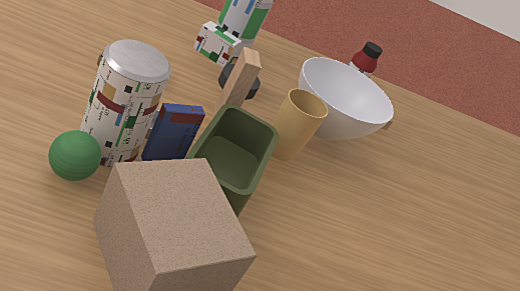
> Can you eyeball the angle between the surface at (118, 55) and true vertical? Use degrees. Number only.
90
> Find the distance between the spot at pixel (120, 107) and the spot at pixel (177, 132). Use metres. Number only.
0.078
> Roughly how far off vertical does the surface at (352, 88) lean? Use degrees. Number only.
24
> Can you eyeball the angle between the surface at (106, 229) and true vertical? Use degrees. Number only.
0
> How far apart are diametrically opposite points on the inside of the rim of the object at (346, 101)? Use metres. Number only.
0.140
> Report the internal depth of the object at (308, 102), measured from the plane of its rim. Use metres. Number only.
0.081
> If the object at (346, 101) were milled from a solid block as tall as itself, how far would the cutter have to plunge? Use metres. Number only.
0.074
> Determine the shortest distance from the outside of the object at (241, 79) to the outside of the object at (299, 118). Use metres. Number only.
0.044
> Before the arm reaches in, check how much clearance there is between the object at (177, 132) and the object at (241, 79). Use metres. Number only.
0.094
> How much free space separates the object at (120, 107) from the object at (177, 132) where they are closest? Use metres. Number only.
0.004
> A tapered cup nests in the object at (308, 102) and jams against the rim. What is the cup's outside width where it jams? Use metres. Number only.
0.051
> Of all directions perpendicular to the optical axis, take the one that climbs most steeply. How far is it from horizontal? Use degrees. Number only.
55
